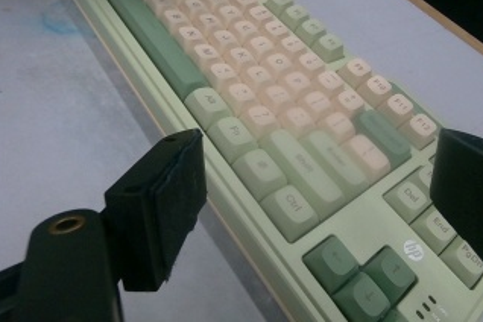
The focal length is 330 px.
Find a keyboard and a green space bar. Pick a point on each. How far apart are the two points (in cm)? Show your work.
Keyboard: at (240, 69), depth ≈ 19.9 cm
Green space bar: at (178, 67), depth ≈ 18.2 cm
Difference in the image plane ≈ 3.2 cm
Depth difference = 19.9 - 18.2 = 1.7 cm
Total distance = √(difference in the image plane² + depth difference²) = √(3.2² + 1.7²) = 3.6 cm
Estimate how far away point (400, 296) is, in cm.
13.9
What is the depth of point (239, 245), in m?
0.153
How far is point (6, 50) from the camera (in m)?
0.189
